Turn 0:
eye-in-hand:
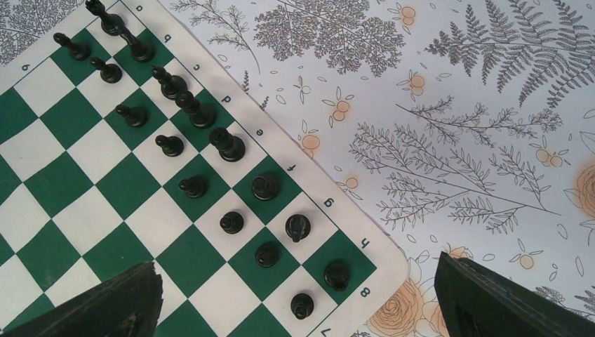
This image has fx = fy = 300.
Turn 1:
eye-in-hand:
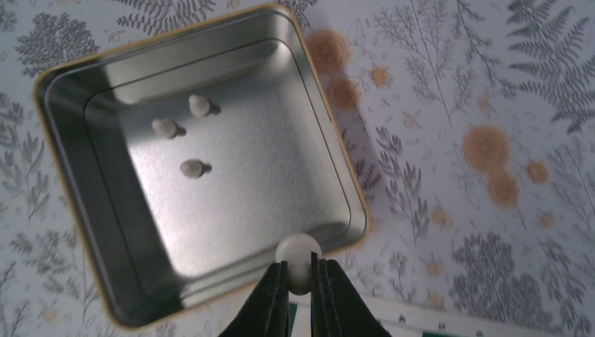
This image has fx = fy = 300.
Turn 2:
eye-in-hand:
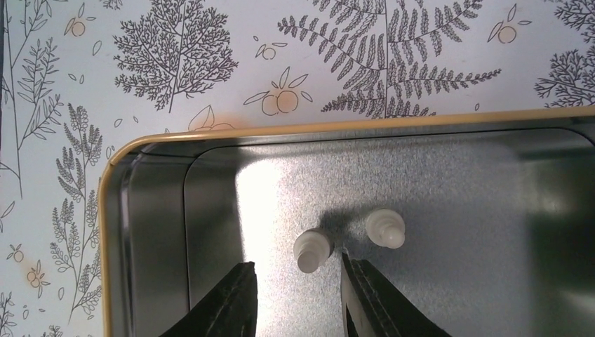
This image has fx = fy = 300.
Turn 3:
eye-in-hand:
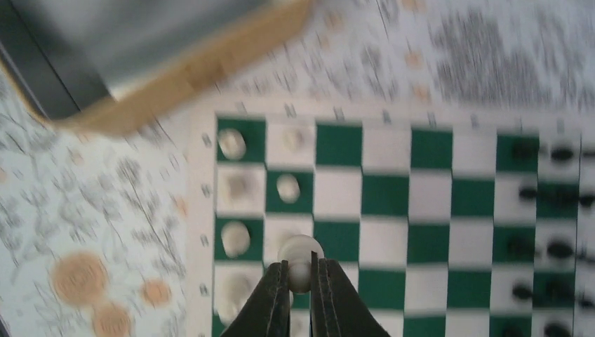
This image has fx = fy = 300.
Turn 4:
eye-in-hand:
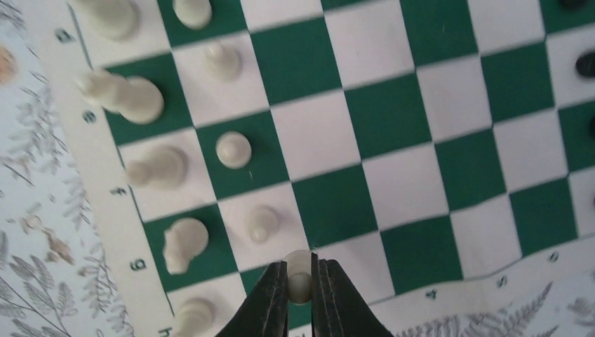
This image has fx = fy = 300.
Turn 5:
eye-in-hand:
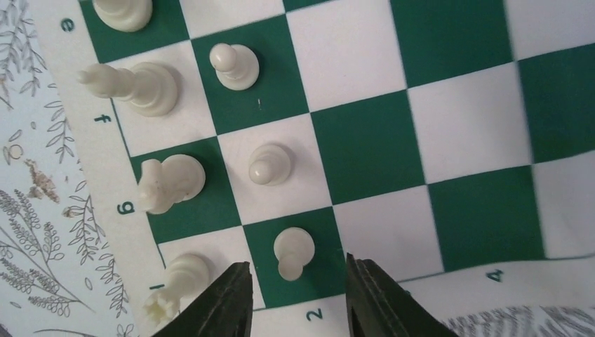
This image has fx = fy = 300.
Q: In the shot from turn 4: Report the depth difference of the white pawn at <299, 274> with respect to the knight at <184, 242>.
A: -1.4 inches
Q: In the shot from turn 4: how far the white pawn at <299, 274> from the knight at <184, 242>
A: 2.4 inches
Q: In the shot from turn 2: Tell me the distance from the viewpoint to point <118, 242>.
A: 3.7 inches
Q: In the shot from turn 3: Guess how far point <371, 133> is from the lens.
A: 9.2 inches
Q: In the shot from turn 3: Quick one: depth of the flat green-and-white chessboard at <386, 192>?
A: 9.3 inches
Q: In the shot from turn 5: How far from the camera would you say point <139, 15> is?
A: 4.2 inches
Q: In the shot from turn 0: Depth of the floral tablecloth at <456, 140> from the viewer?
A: 8.8 inches
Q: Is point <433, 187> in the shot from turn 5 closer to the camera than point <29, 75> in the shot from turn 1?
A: yep
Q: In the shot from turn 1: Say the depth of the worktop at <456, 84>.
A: 11.0 inches
